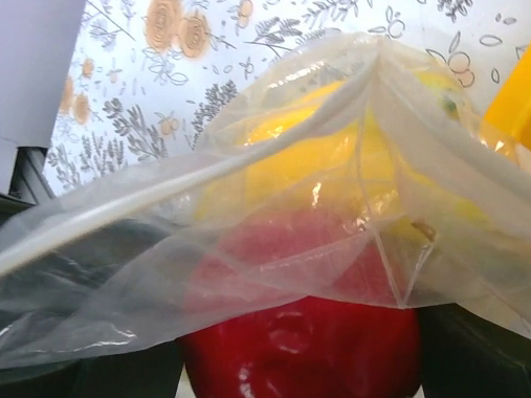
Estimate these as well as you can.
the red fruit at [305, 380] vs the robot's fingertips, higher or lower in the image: Lower.
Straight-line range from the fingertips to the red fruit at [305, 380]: 2 inches.
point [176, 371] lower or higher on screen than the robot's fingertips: Lower.
